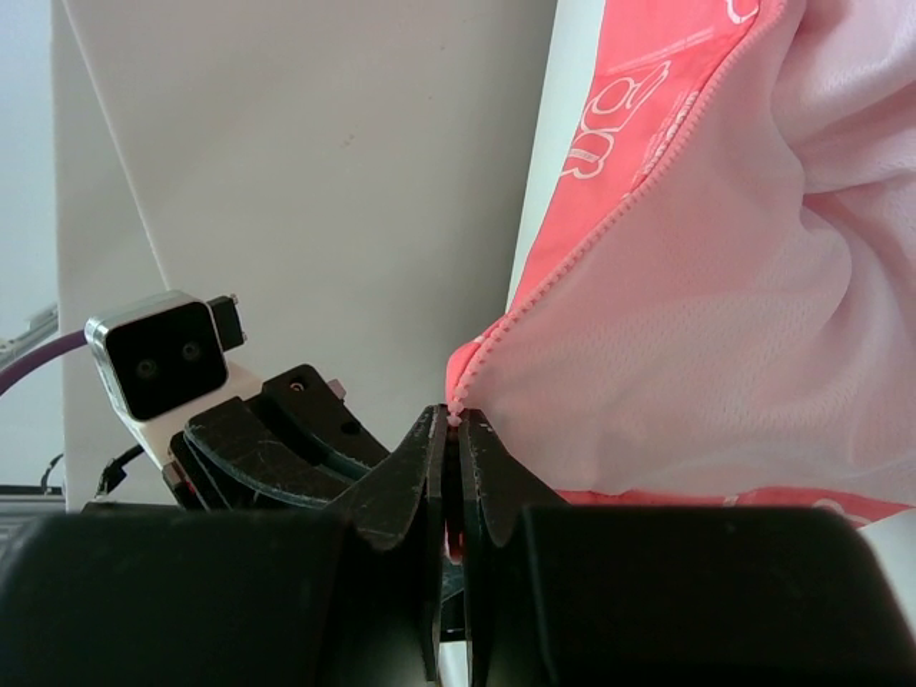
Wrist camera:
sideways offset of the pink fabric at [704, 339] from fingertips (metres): right: 0.073
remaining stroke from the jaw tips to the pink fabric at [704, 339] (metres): 0.026
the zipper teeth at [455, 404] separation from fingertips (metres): 0.012
